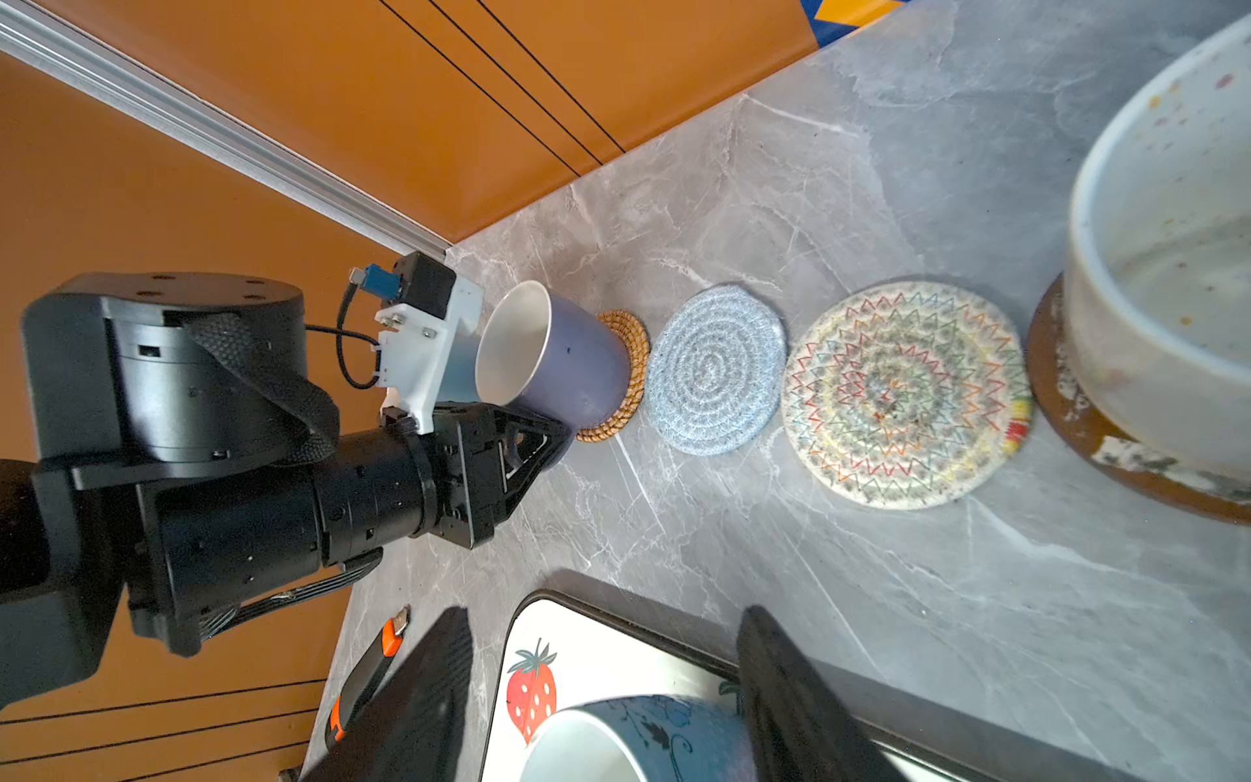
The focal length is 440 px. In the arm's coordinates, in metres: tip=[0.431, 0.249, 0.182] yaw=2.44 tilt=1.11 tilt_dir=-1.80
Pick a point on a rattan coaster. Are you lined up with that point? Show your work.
Rattan coaster: at (627, 327)
Where the gripper would land if lowered vertically: (849, 615)
Offset right in the picture ≈ -0.120 m
Offset up in the picture ≈ 0.196 m
Picture right, in the arm's axes = (cos(yaw), sin(yaw)) = (cos(2.44), sin(2.44)) = (-0.764, 0.645)
Picture up, in the arm's axes = (-sin(yaw), cos(yaw)) = (-0.645, -0.764)
Move = offset right · picture right + offset up · picture up = -0.120 · (-0.764, 0.645) + 0.196 · (-0.645, -0.764) = (-0.035, -0.227) m
Goal = tip + move = (0.431, 0.249) + (-0.035, -0.227) = (0.396, 0.022) m
Length of the move = √((-0.035)² + (-0.227)²) = 0.230 m
Lined up (within 0.02 m)? 0.230 ≥ 0.02, so no
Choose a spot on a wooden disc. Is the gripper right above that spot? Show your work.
Wooden disc: at (1075, 416)
Where the gripper would land if lowered vertically: (849, 615)
Offset right in the picture ≈ 0.099 m
Offset up in the picture ≈ 0.063 m
Picture right, in the arm's axes = (cos(yaw), sin(yaw)) = (cos(2.44), sin(2.44)) = (-0.764, 0.645)
Picture up, in the arm's axes = (-sin(yaw), cos(yaw)) = (-0.645, -0.764)
Move = offset right · picture right + offset up · picture up = 0.099 · (-0.764, 0.645) + 0.063 · (-0.645, -0.764) = (-0.116, 0.016) m
Goal = tip + move = (0.431, 0.249) + (-0.116, 0.016) = (0.315, 0.265) m
Length of the move = √((-0.116)² + 0.016²) = 0.117 m
Lined up (within 0.02 m)? 0.117 ≥ 0.02, so no
